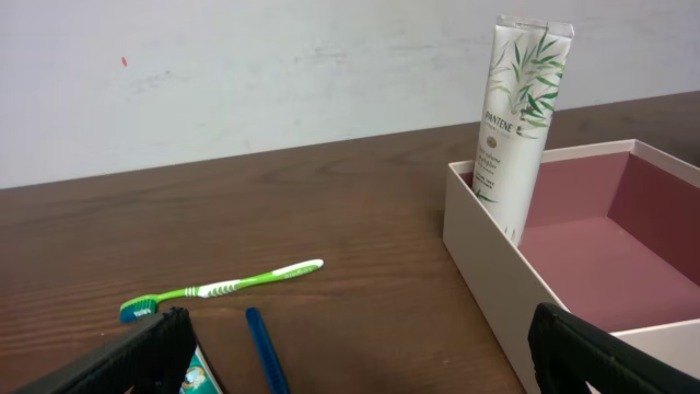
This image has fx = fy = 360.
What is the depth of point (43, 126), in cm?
52.6
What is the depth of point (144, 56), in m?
0.50
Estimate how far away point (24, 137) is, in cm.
52.9
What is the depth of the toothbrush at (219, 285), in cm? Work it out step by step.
Physical size: about 17.9 cm
Edge pixels: (121, 312), (317, 259)
Size in pixels = sqrt((317 - 121)^2 + (312 - 259)^2) = 203 px
Depth = focal length * physical size / size in pixels = 360 * 17.9 / 203 = 31.7 cm
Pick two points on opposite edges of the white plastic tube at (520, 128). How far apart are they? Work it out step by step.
Physical size: about 4.7 cm
Edge pixels: (483, 119), (545, 135)
Size in pixels = sqrt((545 - 483)^2 + (135 - 119)^2) = 64 px
